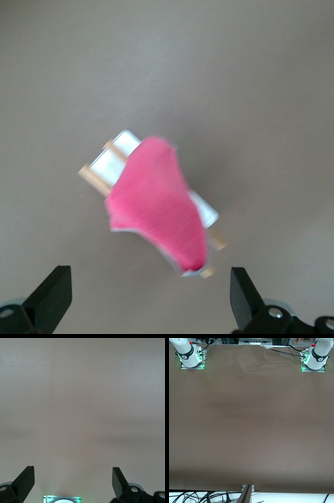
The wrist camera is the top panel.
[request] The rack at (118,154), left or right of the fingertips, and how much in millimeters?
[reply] 86 millimeters to the left
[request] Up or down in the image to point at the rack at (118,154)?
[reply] up
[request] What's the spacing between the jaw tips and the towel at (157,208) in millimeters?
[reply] roughly 183 millimeters
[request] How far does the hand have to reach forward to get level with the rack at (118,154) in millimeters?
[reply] roughly 344 millimeters
